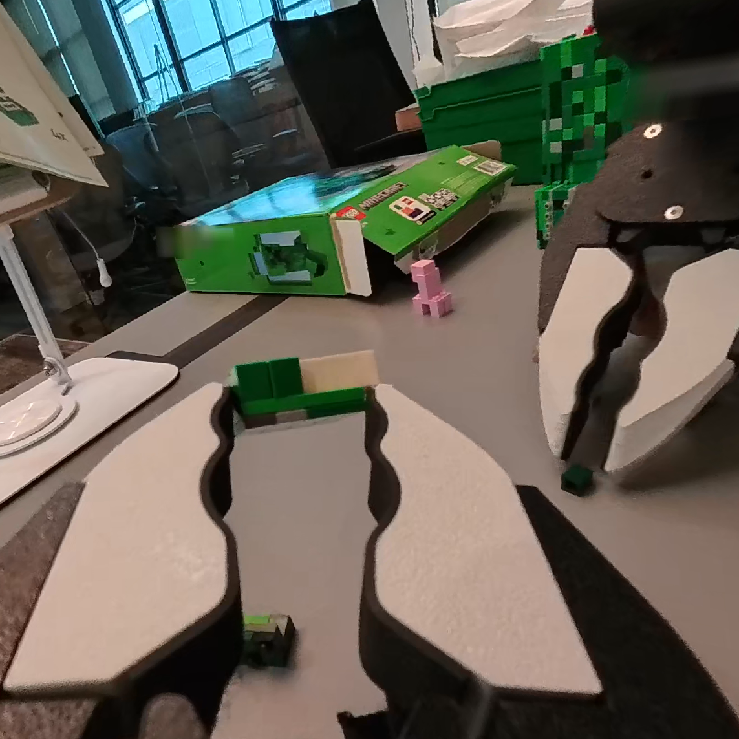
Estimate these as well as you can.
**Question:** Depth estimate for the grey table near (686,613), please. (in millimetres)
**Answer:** The grey table near (686,613) sits about 171 millimetres away.

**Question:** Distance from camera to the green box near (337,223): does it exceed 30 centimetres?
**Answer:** yes

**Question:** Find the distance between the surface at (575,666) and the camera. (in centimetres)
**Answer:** The surface at (575,666) sits about 6.5 centimetres away.

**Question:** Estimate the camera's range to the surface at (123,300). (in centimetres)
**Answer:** Somewhere near 302.3 centimetres.

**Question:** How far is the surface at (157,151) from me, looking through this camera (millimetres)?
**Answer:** Maybe 3476 millimetres.

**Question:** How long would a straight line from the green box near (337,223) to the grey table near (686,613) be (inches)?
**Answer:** 14.4 inches

